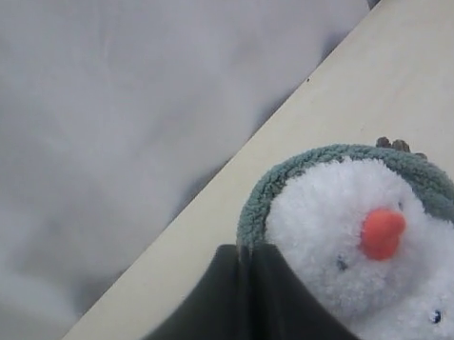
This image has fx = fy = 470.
Do you know how wide the orange nose near 383,230 is in millimetres?
22 mm
What distance separates the orange nose near 383,230 from the camera in millimetres?
265 mm
